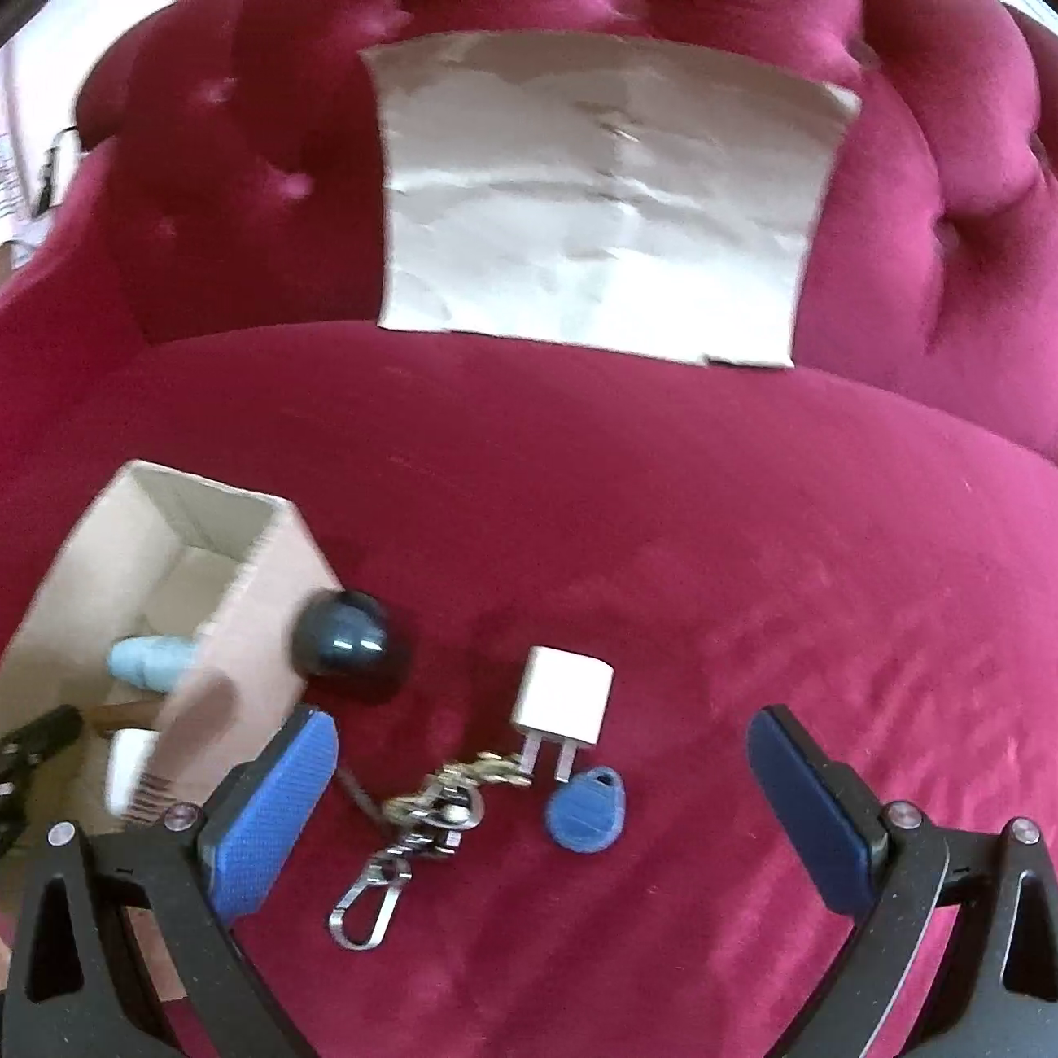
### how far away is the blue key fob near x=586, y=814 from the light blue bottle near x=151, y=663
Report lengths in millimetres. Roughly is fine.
About 192 mm.

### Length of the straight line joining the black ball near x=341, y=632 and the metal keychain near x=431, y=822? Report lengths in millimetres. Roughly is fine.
Somewhere around 75 mm.

